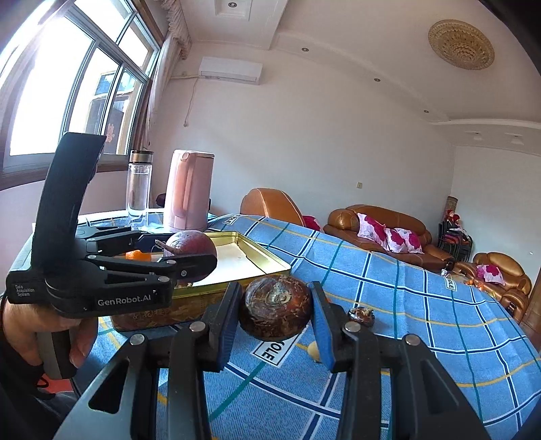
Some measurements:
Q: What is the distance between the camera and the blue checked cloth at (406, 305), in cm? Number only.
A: 33.2
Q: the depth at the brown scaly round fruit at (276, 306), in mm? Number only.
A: 98
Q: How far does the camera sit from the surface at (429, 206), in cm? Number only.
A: 313.2
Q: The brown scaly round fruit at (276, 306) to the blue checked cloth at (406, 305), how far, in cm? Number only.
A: 36.7
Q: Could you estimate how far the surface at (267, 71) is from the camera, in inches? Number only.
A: 83.9
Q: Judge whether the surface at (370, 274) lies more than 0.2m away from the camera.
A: yes
